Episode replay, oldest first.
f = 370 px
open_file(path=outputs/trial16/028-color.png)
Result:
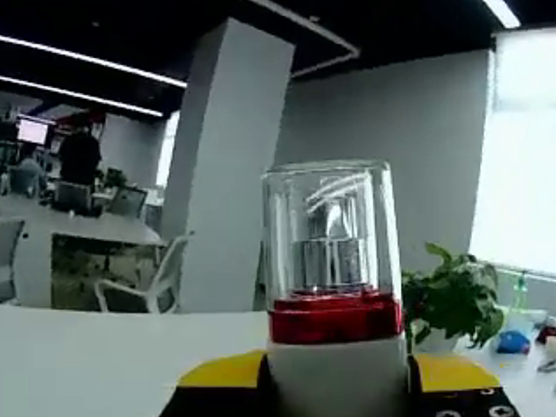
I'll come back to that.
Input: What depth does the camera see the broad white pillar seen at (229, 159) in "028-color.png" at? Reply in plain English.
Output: Around 10.5 ft.
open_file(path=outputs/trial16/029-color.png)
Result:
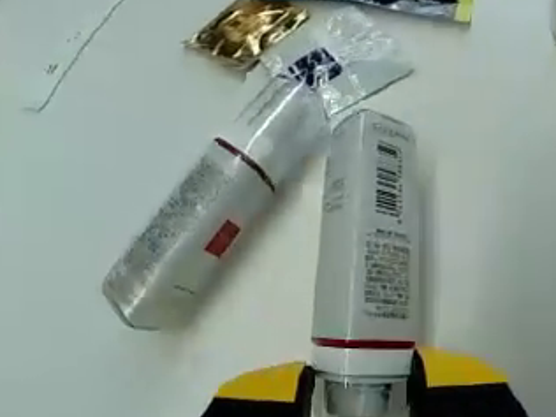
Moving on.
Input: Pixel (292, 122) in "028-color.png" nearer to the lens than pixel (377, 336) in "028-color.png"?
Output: no
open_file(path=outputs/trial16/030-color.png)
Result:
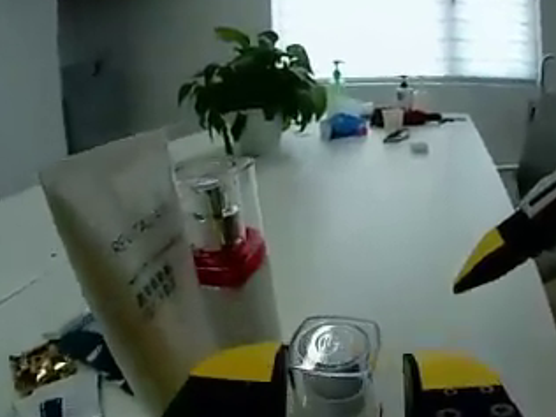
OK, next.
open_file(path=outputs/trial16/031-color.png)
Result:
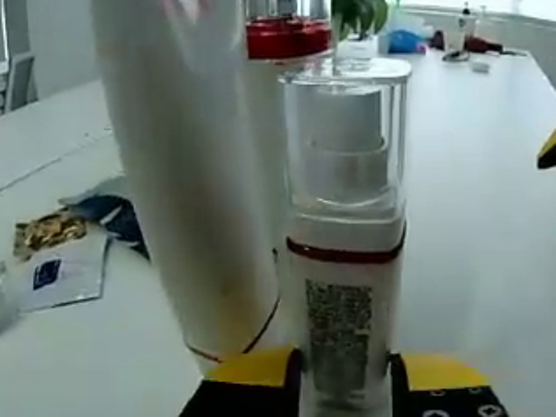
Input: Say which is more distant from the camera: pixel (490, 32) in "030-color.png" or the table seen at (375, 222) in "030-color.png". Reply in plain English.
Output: Pixel (490, 32) in "030-color.png" is more distant.
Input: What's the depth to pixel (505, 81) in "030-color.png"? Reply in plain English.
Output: Close to 6.1 ft.
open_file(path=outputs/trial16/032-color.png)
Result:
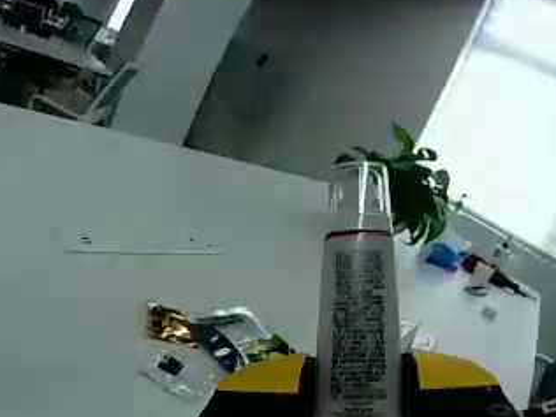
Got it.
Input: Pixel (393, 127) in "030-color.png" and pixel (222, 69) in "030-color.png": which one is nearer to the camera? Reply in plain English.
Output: Pretty sure it's pixel (222, 69) in "030-color.png".
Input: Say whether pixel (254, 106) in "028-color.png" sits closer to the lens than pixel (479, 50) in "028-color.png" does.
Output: no
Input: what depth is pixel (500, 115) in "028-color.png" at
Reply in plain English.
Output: 7.7 ft from the camera.
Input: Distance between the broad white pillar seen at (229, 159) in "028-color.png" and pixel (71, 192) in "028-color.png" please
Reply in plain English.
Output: Close to 5.7 ft.
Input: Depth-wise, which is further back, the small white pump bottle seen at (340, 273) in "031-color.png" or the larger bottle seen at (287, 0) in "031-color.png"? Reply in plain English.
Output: The larger bottle is the more distant one.
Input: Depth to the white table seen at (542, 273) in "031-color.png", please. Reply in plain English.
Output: Depth: 0.6 ft.
